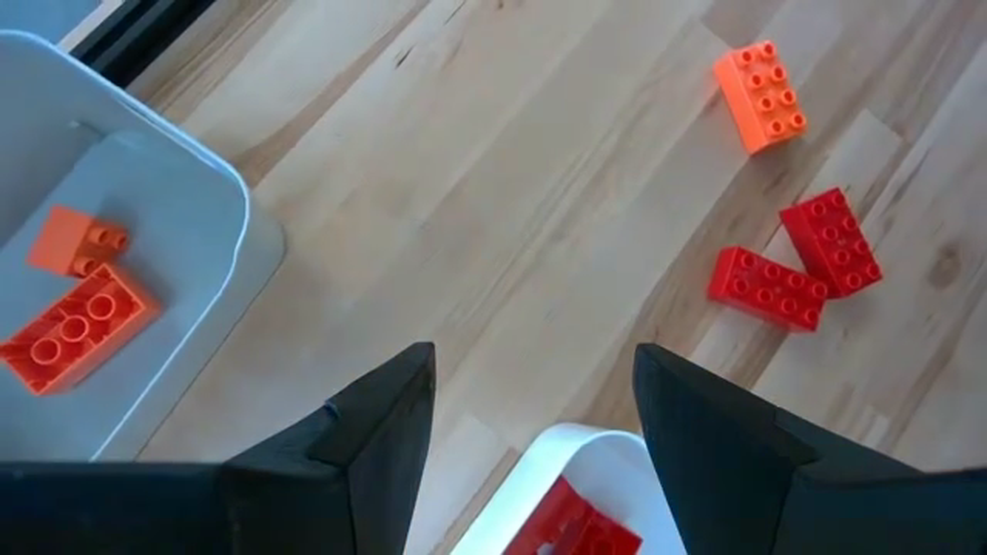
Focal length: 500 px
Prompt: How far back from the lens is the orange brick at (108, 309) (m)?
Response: The orange brick at (108, 309) sits about 0.256 m away.

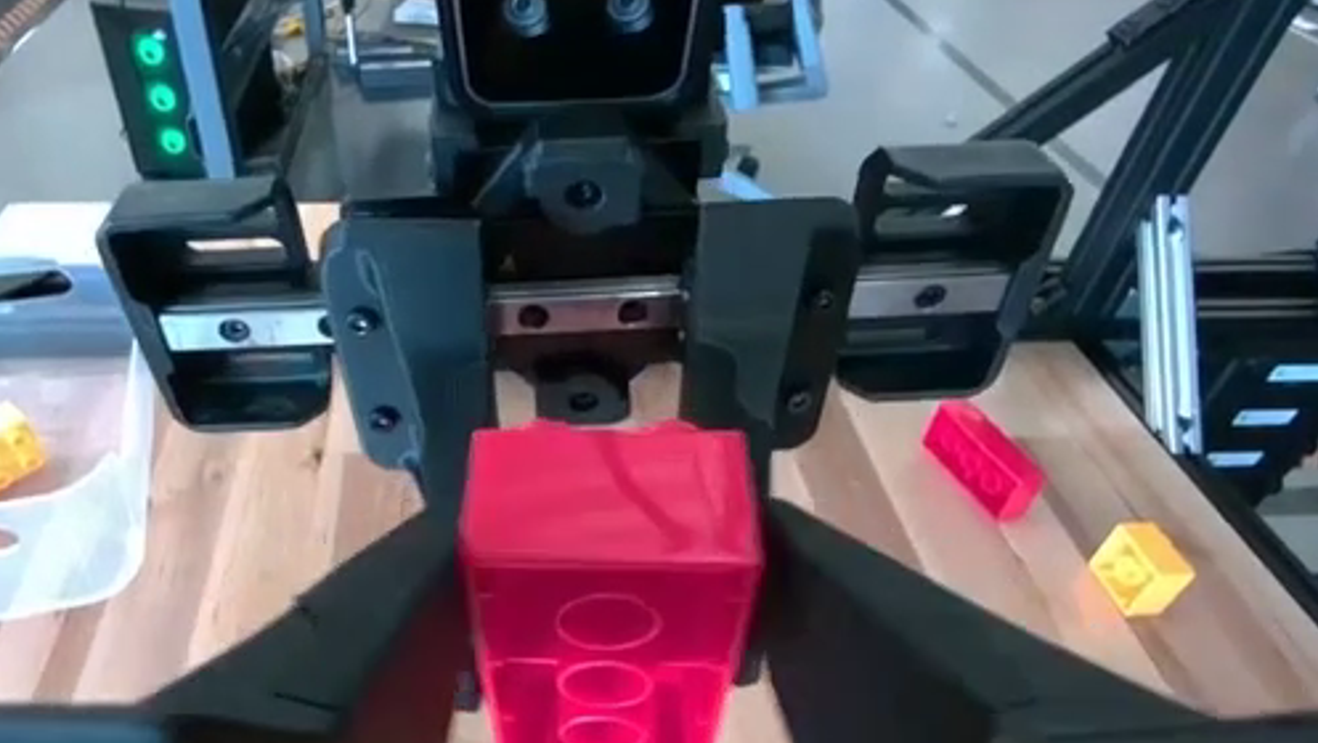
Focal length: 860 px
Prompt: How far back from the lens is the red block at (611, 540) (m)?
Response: The red block at (611, 540) sits about 0.093 m away.

